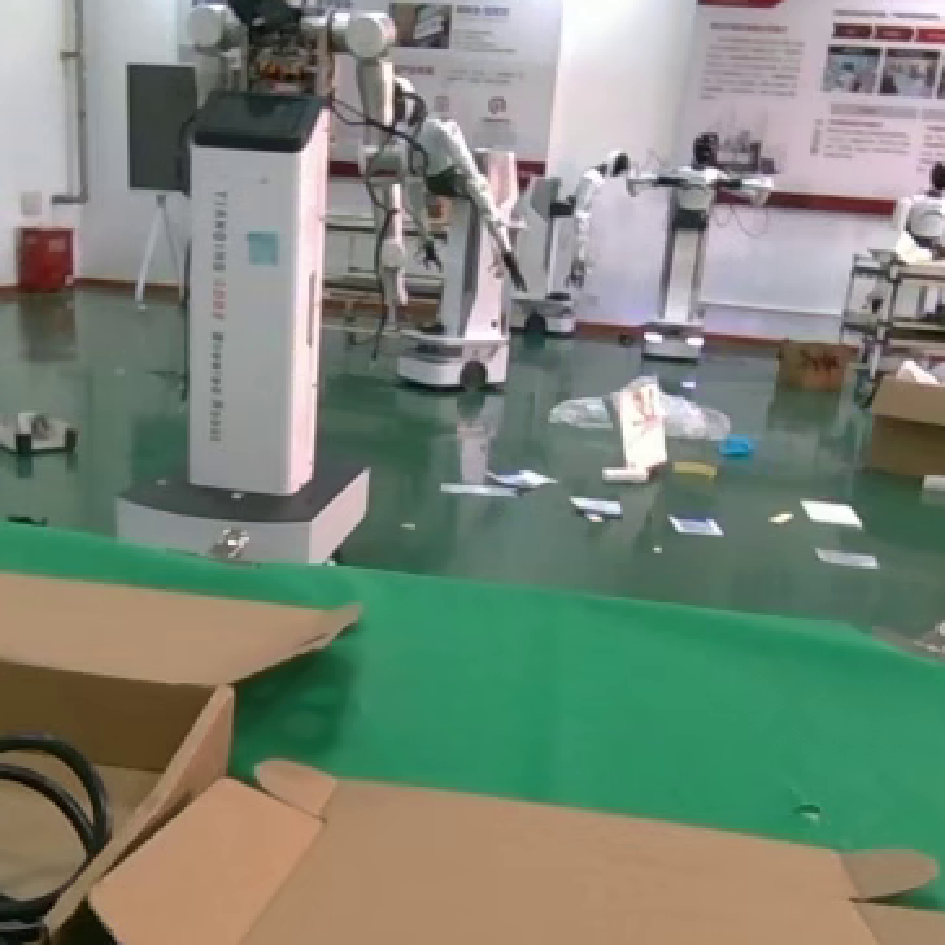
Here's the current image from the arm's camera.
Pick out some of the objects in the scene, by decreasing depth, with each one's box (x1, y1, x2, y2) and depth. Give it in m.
white humanoid robot: [511, 151, 631, 338]; 6.831 m
red box: [18, 228, 73, 293]; 6.742 m
white humanoid robot: [626, 132, 771, 363]; 6.679 m
white humanoid robot: [397, 93, 524, 389]; 5.521 m
clear plastic bag: [548, 392, 732, 441]; 4.880 m

